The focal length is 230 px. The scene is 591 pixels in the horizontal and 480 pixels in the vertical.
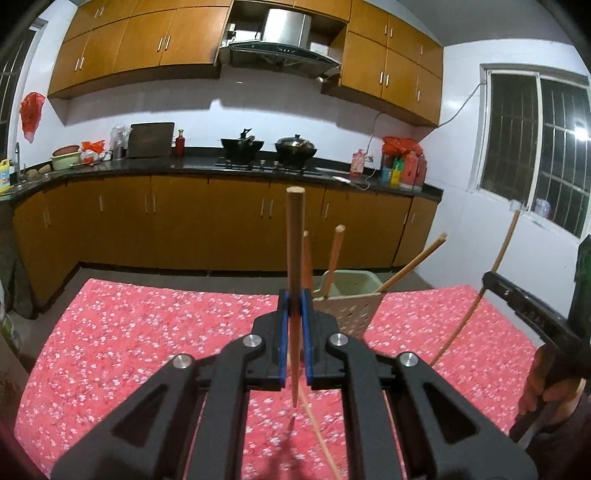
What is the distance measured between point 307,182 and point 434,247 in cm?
121.2

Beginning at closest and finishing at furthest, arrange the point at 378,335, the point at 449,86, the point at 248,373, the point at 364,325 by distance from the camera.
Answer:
the point at 248,373 → the point at 364,325 → the point at 378,335 → the point at 449,86

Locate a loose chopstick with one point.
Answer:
(321,436)

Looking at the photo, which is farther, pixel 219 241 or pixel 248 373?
pixel 219 241

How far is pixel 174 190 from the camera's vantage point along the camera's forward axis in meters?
1.20

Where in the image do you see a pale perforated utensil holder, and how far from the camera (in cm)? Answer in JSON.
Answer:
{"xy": [346, 311], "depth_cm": 30.8}

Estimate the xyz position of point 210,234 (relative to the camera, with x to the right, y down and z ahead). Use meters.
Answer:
(-0.536, -0.040, 1.387)

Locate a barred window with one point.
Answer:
(535,147)

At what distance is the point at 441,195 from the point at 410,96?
0.94 metres

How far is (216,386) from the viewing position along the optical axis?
55 millimetres

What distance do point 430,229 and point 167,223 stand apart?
217.0cm

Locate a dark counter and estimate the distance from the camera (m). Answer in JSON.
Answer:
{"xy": [184, 166], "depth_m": 1.217}

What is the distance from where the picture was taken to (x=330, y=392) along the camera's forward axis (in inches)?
11.26

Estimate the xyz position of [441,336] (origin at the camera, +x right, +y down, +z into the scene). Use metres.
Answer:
(0.344, 0.225, 0.414)

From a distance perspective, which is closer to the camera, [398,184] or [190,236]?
[190,236]

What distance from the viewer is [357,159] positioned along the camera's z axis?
6.219 ft

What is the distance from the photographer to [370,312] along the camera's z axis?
32.9 cm

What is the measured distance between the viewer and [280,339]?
0.08 m

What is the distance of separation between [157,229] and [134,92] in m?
1.26

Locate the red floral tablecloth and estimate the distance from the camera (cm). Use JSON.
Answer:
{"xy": [129, 332], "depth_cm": 29.9}

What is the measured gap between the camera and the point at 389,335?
1.369 feet

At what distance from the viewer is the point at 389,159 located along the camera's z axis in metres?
1.95

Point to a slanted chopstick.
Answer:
(495,266)
